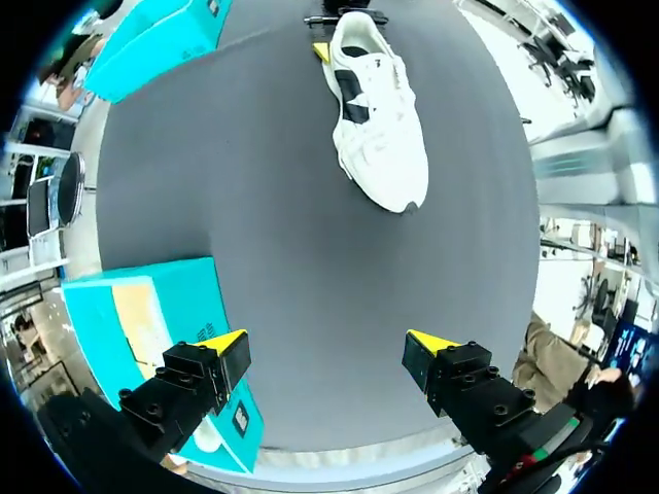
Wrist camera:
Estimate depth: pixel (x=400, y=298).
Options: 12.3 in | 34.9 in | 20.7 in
12.3 in

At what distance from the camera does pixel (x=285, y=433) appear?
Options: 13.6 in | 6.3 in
13.6 in

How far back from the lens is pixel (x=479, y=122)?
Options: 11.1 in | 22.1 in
11.1 in

